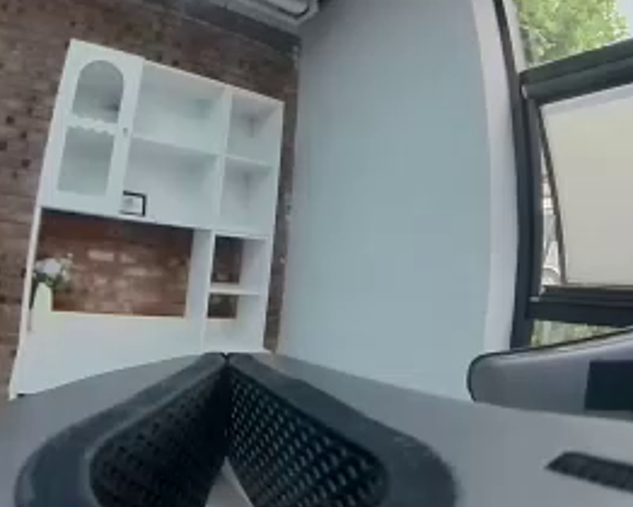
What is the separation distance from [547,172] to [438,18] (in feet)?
2.502

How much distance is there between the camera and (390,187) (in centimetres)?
156.0

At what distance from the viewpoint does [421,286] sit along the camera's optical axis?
56.90 inches

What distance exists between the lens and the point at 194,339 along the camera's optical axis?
1507 mm

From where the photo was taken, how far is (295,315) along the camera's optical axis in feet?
6.445

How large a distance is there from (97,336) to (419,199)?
54.68 inches

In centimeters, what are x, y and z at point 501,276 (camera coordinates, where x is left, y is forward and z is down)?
(-64.7, 129.4, 9.5)

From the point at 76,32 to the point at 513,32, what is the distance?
195.8 cm

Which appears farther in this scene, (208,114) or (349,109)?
(349,109)

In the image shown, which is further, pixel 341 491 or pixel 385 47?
pixel 385 47

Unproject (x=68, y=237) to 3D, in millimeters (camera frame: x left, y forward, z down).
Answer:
(1022, 1307, -28)

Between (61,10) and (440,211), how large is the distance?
6.080 ft

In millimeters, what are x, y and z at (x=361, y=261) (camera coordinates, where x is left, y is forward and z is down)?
(-198, 1669, 39)

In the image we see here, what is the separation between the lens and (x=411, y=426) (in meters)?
0.079

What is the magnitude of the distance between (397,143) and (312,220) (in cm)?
59.9

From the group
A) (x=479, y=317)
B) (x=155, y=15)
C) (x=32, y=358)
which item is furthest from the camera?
(x=155, y=15)

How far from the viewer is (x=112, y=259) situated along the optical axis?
1.444 m

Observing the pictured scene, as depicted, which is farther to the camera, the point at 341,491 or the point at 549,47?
the point at 549,47

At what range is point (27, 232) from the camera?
119.6 centimetres

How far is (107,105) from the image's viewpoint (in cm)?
112.6

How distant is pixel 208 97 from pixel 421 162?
3.211ft

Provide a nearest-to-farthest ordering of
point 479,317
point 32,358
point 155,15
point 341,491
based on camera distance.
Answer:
point 341,491 < point 32,358 < point 479,317 < point 155,15

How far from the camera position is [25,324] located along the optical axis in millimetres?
1015
